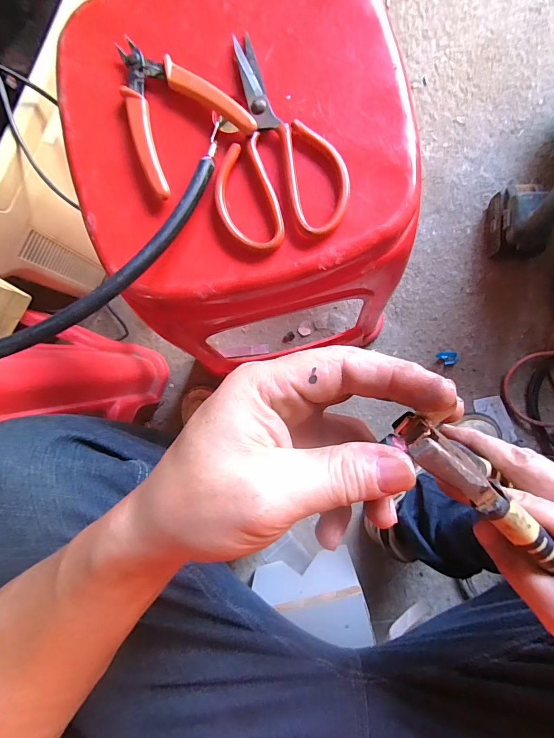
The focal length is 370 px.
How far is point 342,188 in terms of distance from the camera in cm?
26.8

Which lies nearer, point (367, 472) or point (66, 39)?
point (367, 472)

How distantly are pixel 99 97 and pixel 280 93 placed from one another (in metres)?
0.138

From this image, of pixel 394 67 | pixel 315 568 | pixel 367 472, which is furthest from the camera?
pixel 315 568

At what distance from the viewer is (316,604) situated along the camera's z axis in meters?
0.480

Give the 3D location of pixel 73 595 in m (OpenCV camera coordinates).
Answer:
(-0.096, 0.107, 0.178)

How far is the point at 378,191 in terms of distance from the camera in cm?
27.2

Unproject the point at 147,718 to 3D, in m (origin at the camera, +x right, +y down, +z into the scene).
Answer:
(-0.101, 0.272, 0.292)

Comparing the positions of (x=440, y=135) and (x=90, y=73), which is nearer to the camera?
(x=90, y=73)

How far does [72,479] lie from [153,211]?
20.5cm

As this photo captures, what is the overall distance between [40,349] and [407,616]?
0.575 meters

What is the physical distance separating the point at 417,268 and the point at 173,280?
21.21 inches

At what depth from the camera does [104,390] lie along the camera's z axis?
541 mm

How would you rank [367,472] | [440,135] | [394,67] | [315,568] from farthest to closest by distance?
[440,135]
[315,568]
[394,67]
[367,472]

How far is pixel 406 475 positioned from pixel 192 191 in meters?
0.234

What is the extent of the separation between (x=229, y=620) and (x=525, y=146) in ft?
2.853

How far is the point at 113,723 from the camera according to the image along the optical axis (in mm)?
291

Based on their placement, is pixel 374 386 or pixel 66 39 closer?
pixel 374 386

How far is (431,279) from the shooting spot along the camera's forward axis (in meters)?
0.684

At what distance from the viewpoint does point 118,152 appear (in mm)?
285

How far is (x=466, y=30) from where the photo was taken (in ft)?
2.272

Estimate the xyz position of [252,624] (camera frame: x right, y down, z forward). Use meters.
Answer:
(-0.021, 0.223, 0.327)

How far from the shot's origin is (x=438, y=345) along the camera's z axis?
0.684 metres
